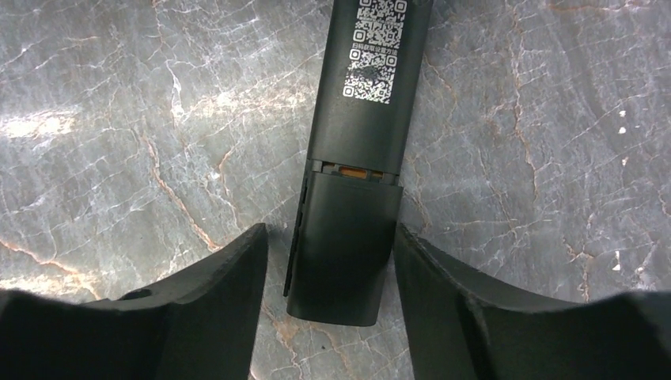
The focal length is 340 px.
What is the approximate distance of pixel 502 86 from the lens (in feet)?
0.485

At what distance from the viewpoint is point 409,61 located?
135 mm

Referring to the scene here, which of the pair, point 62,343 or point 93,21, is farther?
point 93,21

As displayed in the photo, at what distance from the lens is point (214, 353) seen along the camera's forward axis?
8.1 cm

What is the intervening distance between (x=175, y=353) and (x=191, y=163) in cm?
10.7

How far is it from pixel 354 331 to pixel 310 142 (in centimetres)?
8.8

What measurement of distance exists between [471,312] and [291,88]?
0.118 meters

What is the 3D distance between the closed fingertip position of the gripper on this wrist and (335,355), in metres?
0.060

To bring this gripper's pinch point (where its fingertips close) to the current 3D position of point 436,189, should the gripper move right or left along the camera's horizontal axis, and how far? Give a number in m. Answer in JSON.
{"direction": "right", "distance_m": 0.047}

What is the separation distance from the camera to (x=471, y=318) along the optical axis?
6.5 cm

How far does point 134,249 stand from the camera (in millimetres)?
157

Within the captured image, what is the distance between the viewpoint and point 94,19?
0.151m

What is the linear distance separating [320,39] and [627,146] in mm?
142

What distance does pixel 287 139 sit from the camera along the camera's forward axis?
0.152 m

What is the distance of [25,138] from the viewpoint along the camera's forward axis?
0.510 feet

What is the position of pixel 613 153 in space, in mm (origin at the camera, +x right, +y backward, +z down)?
(123, -148, -16)

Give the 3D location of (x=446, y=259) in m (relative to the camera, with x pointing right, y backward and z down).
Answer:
(0.033, -0.101, 0.020)

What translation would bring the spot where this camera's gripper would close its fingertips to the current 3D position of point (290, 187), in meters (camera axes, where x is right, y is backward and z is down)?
(-0.018, -0.004, -0.019)

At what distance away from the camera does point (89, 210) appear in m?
0.157

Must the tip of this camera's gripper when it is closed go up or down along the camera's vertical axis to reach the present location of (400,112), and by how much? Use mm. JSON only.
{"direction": "up", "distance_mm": 48}

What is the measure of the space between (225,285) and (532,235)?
13.3 centimetres

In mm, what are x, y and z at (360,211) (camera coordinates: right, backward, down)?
(11, -139, 8)

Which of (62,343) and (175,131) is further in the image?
(175,131)

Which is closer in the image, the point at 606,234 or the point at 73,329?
the point at 73,329

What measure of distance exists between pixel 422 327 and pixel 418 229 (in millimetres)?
59
